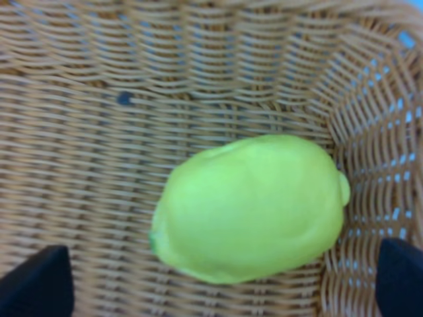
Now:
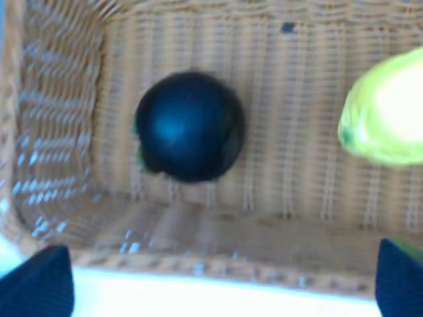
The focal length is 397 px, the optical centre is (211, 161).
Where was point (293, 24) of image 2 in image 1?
[131, 93]
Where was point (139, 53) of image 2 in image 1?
out of view
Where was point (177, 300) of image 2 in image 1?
out of view
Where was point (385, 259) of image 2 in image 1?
on the gripper
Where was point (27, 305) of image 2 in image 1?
on the gripper
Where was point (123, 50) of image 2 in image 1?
out of view
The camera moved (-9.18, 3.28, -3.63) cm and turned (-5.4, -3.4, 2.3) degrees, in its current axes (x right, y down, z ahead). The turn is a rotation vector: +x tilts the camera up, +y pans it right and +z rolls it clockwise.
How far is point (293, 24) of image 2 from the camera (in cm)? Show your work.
Same point in image 1: (131, 93)
Lens distortion: small
With the camera's turn undone = (131, 93) rotated by (5.4, 3.4, -2.3) degrees = (150, 58)
Shift in x = 150 - 293 = -143 px
Pixels from centre = 150 - 211 = -61 px
Depth = (focal length * move right - pixels from centre * move ahead) / shift = (397 * (-9.18) - (-61) * (-3.63)) / (-143) = (-3644.46 - 221.43) / (-143) = -3865.89 / (-143) = 27.0 cm
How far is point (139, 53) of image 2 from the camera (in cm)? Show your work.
Same point in image 1: out of view, so can't triangulate
Depth by eye: about 27.6 cm
